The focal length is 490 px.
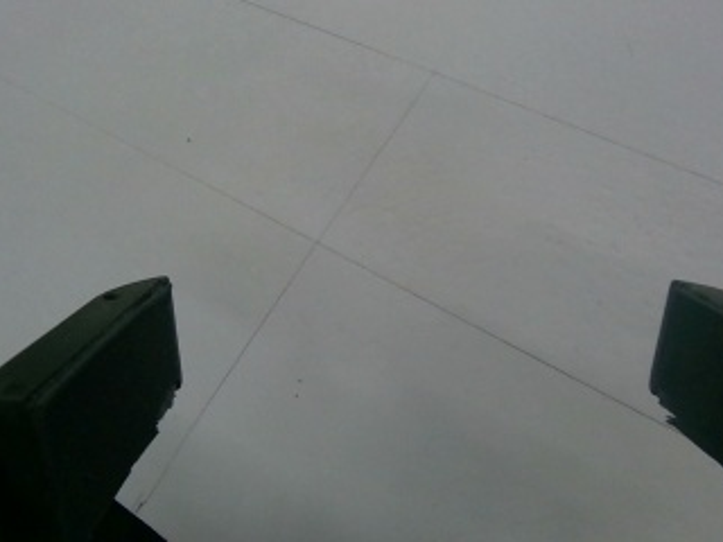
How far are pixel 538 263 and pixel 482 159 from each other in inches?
1.90

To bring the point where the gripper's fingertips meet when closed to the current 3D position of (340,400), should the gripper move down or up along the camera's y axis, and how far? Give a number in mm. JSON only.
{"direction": "down", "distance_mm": 37}

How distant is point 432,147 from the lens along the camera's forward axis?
19.9 cm

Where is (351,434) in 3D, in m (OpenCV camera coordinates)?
(-0.003, 0.054, 0.161)

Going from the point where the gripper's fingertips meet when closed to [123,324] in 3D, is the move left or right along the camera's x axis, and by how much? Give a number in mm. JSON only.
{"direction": "left", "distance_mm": 46}

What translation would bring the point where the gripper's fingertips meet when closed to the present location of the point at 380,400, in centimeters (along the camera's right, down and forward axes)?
(-0.4, 3.7, 5.2)

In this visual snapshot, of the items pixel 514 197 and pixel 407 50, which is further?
pixel 407 50

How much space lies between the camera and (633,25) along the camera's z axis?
0.697ft

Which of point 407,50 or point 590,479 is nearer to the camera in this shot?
point 590,479

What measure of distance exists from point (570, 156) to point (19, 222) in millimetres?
227

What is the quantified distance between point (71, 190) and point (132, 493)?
0.13m

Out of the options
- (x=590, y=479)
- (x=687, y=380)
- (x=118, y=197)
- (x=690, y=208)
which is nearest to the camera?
(x=687, y=380)

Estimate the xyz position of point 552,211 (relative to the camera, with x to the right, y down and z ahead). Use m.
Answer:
(0.072, -0.023, 0.184)

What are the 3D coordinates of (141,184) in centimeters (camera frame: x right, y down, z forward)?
(-9.2, -3.7, 20.7)

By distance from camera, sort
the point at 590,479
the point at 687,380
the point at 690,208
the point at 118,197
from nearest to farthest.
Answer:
the point at 687,380 → the point at 590,479 → the point at 690,208 → the point at 118,197

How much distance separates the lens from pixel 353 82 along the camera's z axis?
21.5 centimetres

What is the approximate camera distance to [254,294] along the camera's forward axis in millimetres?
183

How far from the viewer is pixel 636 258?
6.85 inches

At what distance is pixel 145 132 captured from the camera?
21.7 cm

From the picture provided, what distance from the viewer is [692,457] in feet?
0.49

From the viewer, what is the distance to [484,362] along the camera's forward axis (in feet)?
0.54

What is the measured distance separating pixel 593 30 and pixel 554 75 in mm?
31

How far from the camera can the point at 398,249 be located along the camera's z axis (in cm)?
18.4

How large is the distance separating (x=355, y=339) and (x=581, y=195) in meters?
0.10

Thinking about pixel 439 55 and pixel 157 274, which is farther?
pixel 439 55

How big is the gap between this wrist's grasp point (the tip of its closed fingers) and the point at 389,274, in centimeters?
6.9
